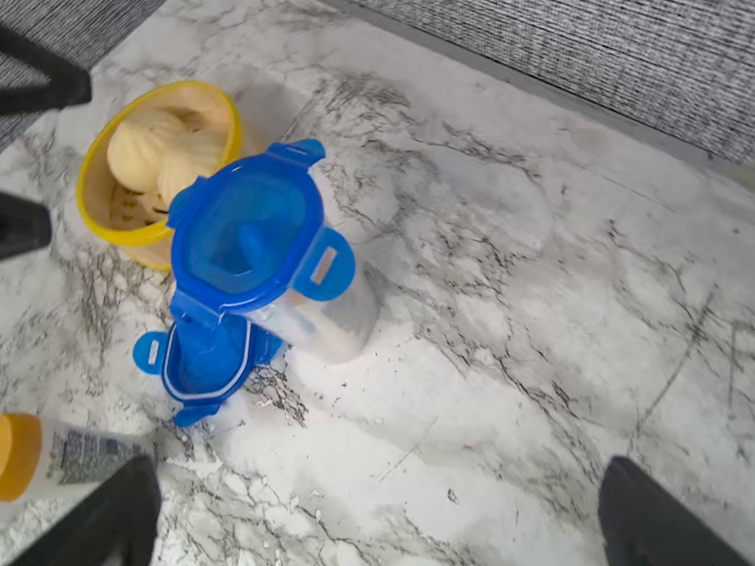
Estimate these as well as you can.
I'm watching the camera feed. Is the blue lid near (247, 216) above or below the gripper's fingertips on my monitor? above
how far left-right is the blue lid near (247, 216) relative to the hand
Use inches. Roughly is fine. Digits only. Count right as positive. -3
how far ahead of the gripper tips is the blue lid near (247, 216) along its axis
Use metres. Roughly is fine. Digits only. 0.15
